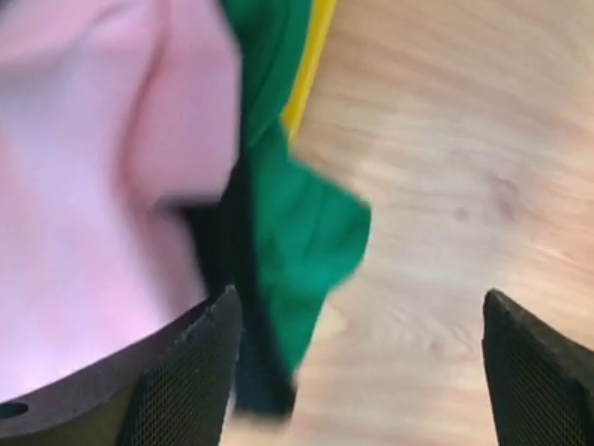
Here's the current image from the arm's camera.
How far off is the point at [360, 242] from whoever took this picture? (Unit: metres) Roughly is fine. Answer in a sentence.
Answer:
From the lens, the point at [360, 242] is about 0.19m away.
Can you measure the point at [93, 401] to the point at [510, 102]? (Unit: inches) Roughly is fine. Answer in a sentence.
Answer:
A string stretched from the point at [93, 401] to the point at [510, 102] would measure 8in.
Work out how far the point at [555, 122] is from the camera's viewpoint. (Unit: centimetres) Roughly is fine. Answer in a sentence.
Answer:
The camera sees the point at [555, 122] at a depth of 24cm.
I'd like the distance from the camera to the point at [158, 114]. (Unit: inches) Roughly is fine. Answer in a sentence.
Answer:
Measured from the camera, the point at [158, 114] is 6in away.
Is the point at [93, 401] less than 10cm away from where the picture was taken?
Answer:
yes
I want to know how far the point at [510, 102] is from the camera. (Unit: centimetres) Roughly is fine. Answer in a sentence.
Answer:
The distance between the lens and the point at [510, 102] is 23cm.
